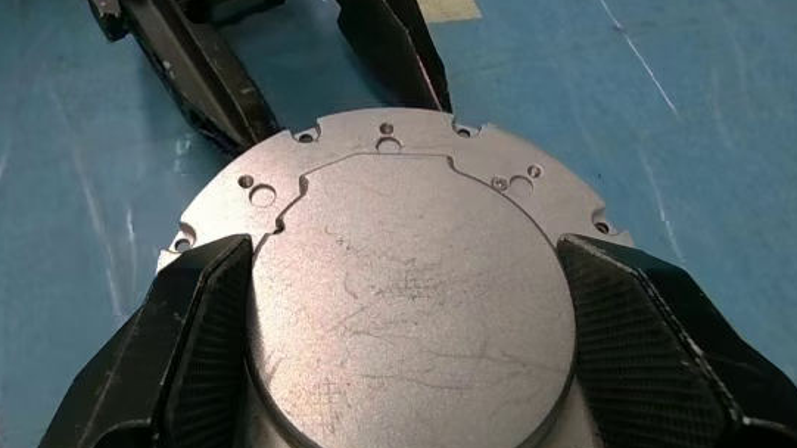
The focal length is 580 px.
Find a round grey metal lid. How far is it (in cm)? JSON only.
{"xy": [413, 323], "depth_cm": 9.1}
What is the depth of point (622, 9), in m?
0.21
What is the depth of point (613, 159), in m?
0.18
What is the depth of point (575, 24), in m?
0.21
